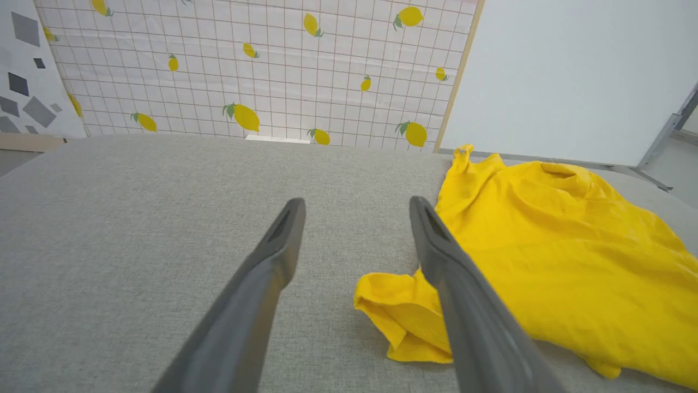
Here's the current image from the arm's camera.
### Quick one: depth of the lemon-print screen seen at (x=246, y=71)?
81 cm

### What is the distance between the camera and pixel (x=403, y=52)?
80 cm

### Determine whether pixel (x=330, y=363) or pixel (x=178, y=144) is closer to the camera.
pixel (x=330, y=363)

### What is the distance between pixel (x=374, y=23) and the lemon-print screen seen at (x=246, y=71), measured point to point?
41 cm

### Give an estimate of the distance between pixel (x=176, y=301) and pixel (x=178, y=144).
28 cm

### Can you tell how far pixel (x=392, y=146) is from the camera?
96 cm

